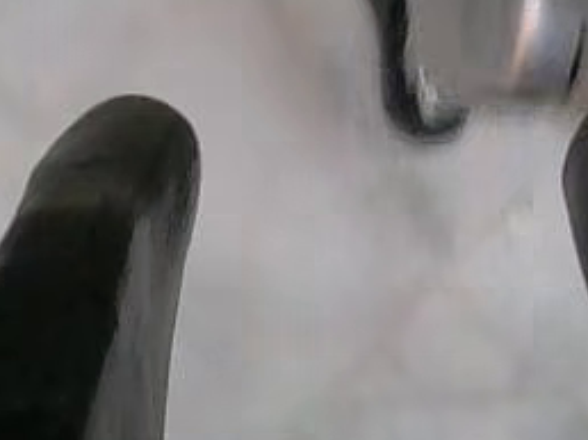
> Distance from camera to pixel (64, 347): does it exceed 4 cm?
Yes
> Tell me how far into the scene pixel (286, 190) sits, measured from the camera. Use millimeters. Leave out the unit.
618
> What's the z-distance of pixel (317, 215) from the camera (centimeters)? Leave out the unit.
62.2
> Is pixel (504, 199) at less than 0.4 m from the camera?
No
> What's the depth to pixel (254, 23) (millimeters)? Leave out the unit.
582
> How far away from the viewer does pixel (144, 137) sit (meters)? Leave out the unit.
0.091
